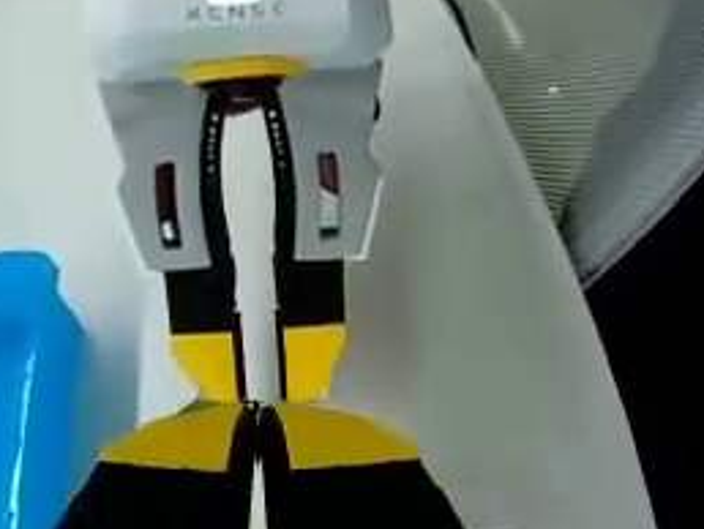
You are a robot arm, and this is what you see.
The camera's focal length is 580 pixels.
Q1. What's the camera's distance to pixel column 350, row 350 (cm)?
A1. 25.3

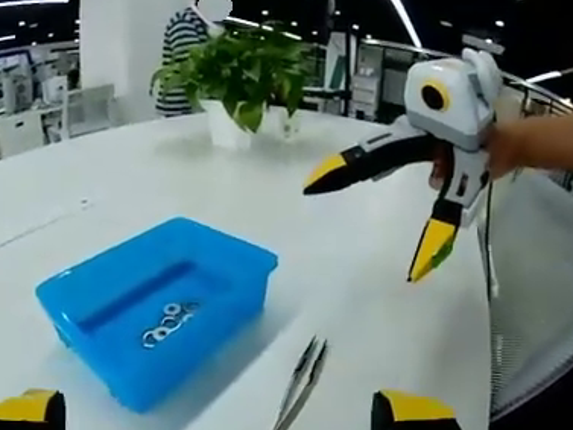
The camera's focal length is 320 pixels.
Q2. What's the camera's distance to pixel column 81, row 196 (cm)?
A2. 46.6

